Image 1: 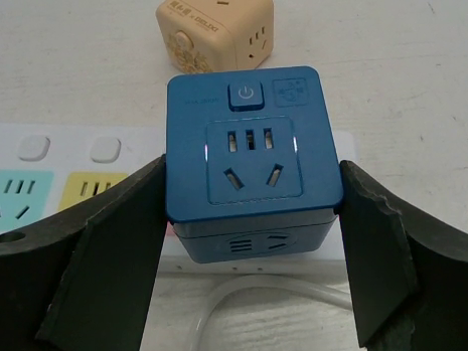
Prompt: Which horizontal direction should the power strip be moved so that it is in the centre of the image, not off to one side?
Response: right

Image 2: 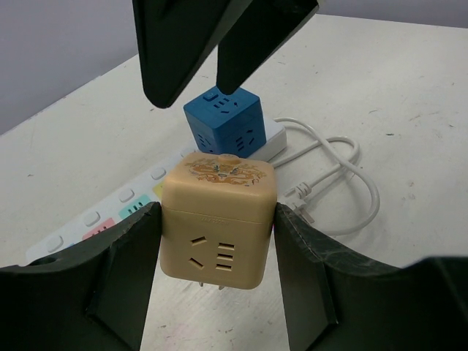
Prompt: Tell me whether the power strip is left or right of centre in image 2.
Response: left

